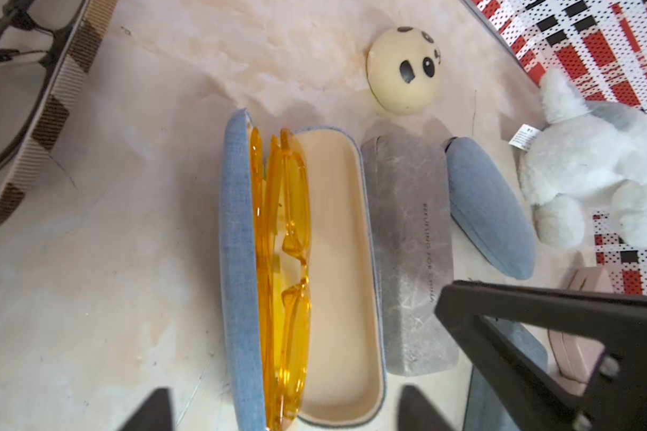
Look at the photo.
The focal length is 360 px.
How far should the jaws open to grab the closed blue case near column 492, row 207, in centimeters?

5.9 centimeters.

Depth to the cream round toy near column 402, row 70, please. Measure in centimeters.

27.9 centimeters.

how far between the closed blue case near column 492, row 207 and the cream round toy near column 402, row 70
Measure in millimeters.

144 millimeters.

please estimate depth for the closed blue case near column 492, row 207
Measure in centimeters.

32.1 centimeters.

